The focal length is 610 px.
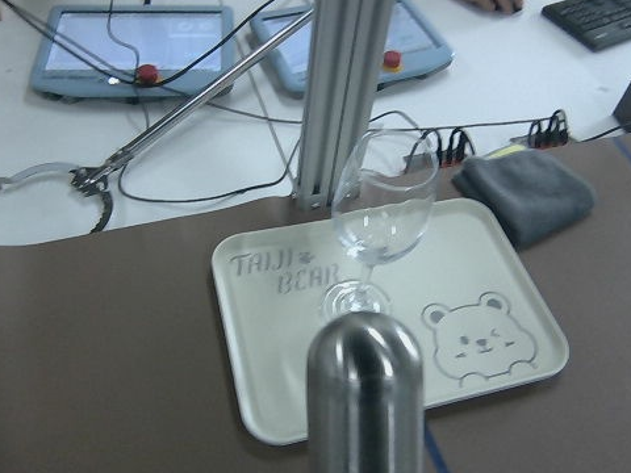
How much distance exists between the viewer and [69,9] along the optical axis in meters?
1.02

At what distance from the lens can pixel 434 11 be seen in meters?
1.16

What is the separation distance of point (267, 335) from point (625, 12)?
1.03 metres

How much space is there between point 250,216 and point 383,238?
22.7cm

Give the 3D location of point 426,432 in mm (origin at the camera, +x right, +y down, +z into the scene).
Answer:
(94, 167, 516)

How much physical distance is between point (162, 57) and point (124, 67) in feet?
0.20

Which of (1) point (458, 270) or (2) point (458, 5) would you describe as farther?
(2) point (458, 5)

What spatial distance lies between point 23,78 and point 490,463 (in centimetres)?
85.4

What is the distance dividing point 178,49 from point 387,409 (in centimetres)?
95.4

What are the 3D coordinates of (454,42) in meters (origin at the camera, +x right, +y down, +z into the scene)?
(0.247, -0.346, 1.094)

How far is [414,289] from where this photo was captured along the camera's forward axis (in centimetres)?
61.2

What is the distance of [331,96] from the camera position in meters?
0.56

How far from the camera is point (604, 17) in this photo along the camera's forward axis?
1.16 m

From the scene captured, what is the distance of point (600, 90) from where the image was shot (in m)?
1.04

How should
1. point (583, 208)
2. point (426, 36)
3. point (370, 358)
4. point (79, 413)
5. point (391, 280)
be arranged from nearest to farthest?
1. point (370, 358)
2. point (79, 413)
3. point (391, 280)
4. point (583, 208)
5. point (426, 36)

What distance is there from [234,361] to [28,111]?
22.85 inches

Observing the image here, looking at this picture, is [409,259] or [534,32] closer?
[409,259]

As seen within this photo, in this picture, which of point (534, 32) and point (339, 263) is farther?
point (534, 32)

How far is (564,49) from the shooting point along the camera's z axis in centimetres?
110.9

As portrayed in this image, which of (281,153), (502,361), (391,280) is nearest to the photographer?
(502,361)

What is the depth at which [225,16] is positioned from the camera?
1040 mm

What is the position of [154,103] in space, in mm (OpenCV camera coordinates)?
(-241, -199, 920)

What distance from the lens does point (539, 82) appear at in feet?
3.40
